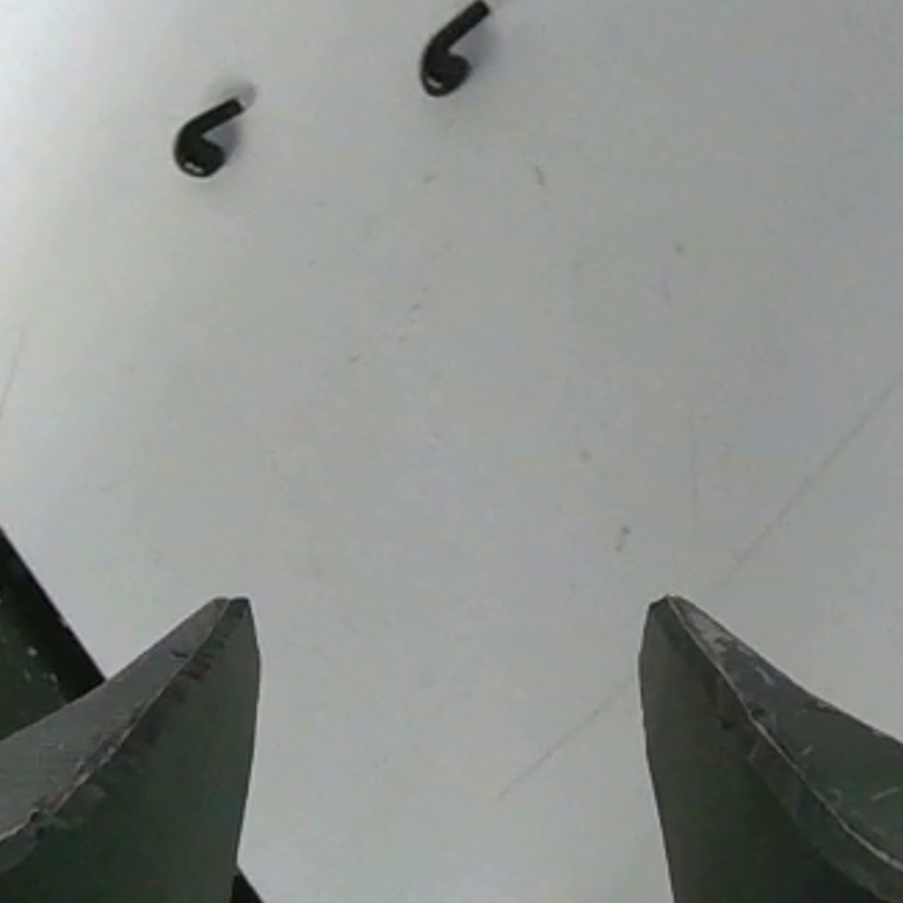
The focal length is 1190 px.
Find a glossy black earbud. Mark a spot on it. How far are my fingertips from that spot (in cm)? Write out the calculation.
Where the fingertips would meet: pixel (450, 620), depth ≈ 14.9 cm
Glossy black earbud: pixel (440, 64), depth ≈ 35.9 cm
Forward = object depth − fingertip depth = 35.9 − 14.9 = 21.0 cm
Right of the fingertips ≈ -0.4 cm
Down from the fingertips ≈ -14.4 cm
Total distance = √(forward² + right² + down²) = √(21.0² + (-0.4)² + (-14.4)²) = 25.5 cm
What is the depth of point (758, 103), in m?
0.32
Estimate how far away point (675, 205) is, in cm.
33.6
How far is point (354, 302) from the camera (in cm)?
38.9
